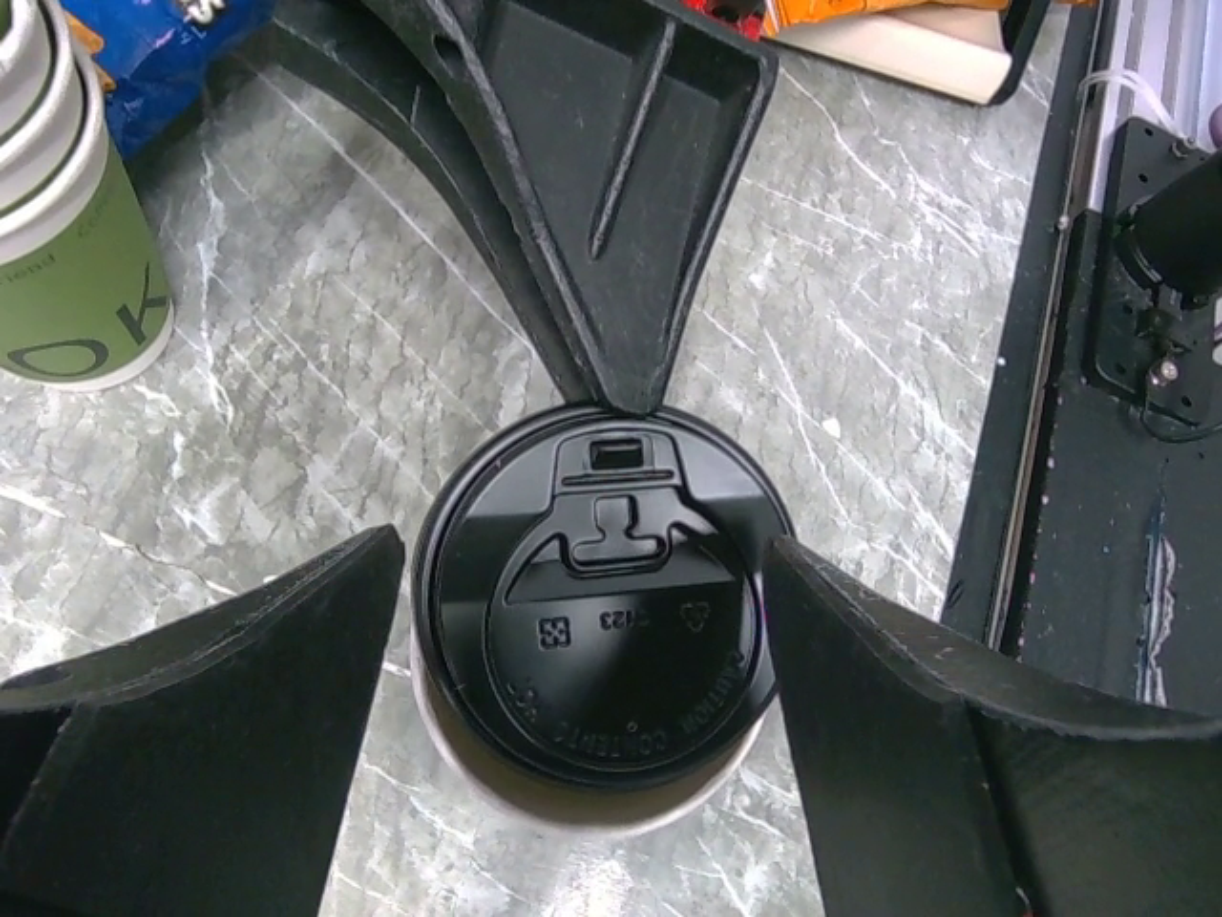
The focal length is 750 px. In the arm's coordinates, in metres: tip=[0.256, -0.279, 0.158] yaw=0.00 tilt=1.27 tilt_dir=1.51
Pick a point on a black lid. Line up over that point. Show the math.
Black lid: at (611, 633)
Spot straight below the gripper: (573, 561)
Gap right in the image ≈ 0.010 m
Gap up in the image ≈ -0.013 m
Image right, in the arm's axes = (cos(yaw), sin(yaw)) = (cos(0.00), sin(0.00)) = (1.000, 0.000)
Image up, in the arm's axes = (-sin(yaw), cos(yaw)) = (0.000, 1.000)
Move = gap right × image right + gap up × image up = 0.010 × (1.000, 0.000) + (-0.013) × (0.000, 1.000) = (0.010, -0.013) m
New position = tip + move = (0.256, -0.279) + (0.010, -0.013) = (0.266, -0.292) m
Distance to move = √(0.010² + (-0.013)²) = 0.016 m
Lined up to begin with (within 0.02 m)? 0.016 < 0.02, so yes
